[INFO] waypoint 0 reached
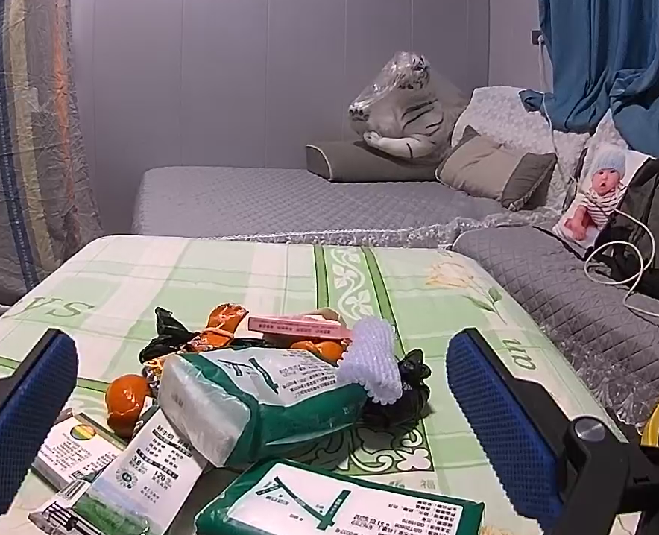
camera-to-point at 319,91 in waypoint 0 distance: 83.4 inches.
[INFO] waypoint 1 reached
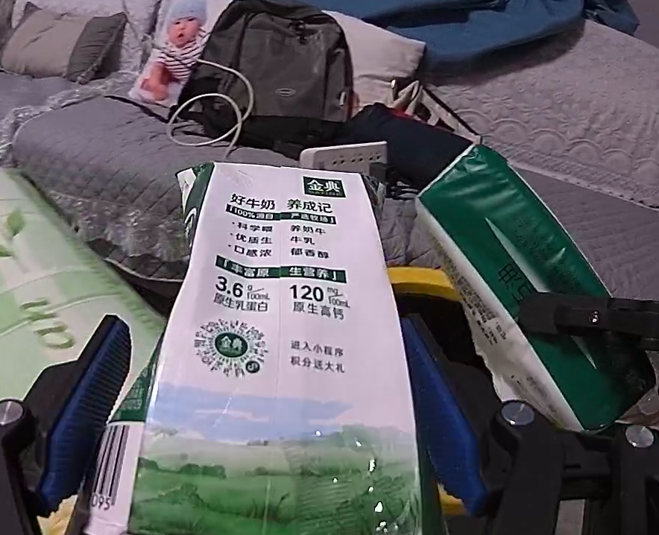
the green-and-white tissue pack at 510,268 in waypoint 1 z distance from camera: 8.0 inches.
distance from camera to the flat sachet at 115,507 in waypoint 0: 9.1 inches.
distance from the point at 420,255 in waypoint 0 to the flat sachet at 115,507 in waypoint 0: 25.8 inches.
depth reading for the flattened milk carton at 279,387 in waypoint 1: 3.5 inches.
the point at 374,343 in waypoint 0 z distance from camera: 16.8 inches.
